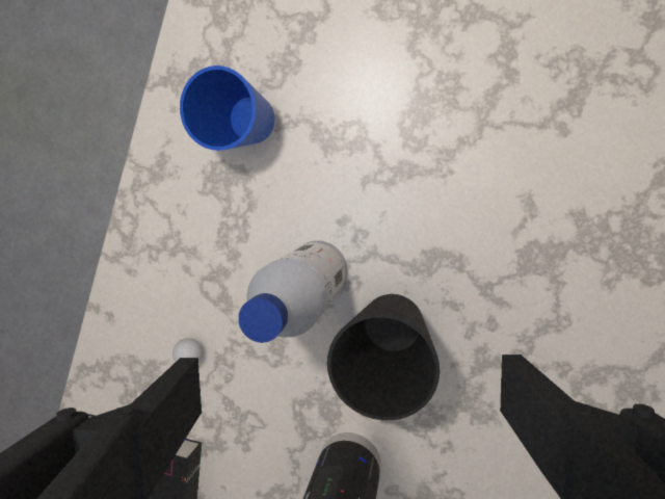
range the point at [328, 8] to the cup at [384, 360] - 32.6 centimeters
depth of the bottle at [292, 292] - 32.1 centimeters
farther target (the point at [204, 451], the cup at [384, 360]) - The point at [204, 451]
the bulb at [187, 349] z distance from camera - 47.1 centimeters
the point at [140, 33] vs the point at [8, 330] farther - The point at [8, 330]
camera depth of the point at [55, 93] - 120.5 centimeters
